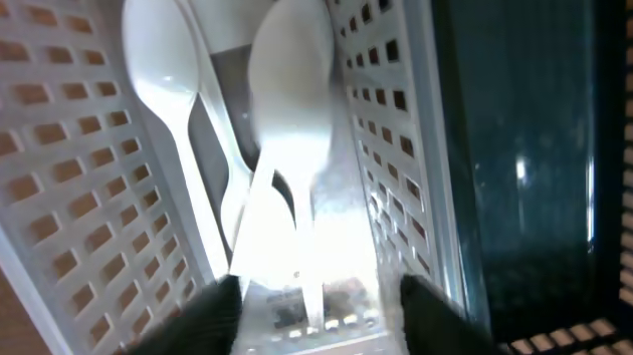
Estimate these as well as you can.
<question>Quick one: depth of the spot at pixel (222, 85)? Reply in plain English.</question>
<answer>The estimated depth of the spot at pixel (222, 85) from the camera is 6.2 inches.</answer>
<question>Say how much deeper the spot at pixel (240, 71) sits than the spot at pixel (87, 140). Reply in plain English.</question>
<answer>The depth gap between the spot at pixel (87, 140) and the farther spot at pixel (240, 71) is 1.3 inches.</answer>
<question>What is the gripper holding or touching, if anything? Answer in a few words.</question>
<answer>Nothing that can be clearly seen</answer>
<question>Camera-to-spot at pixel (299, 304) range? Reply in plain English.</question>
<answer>The distance from the camera to the spot at pixel (299, 304) is 7.8 inches.</answer>
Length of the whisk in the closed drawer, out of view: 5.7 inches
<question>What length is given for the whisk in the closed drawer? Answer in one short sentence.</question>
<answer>The whisk is 5.7 inches long.</answer>
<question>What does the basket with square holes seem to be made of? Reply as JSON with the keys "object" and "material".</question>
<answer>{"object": "basket", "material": "plastic"}</answer>
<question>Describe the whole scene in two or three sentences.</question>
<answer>The camera looks down into a pale basket with square holes in its sides, where several white utensils, including spoons, are lying. A dark, glossy container sits to the right of the basket. Two blurry dark gripper fingers show at the bottom edge of the photo.</answer>
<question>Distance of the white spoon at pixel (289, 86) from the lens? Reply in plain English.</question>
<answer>Seen from the camera, the white spoon at pixel (289, 86) lies at a depth of 6.2 inches.</answer>
